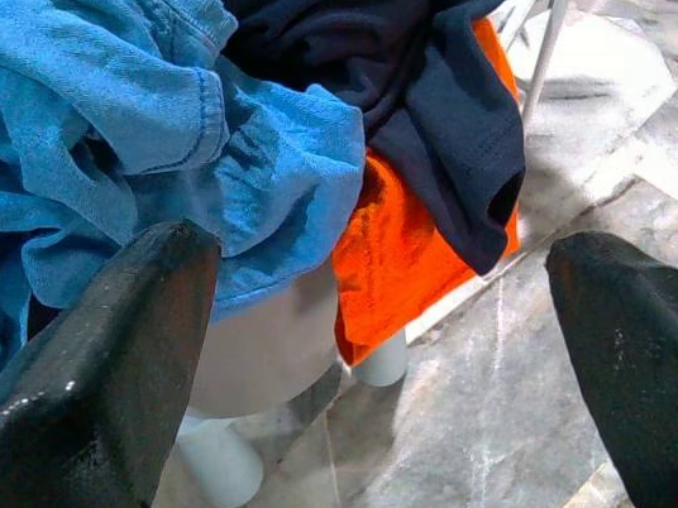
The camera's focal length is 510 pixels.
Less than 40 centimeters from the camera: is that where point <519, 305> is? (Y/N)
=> N
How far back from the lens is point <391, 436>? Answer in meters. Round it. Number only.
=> 0.72
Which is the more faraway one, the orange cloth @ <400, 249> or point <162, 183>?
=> orange cloth @ <400, 249>
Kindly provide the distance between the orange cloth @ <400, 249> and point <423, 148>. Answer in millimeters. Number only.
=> 44
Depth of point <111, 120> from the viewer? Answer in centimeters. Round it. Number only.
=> 13
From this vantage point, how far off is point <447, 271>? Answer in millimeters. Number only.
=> 258
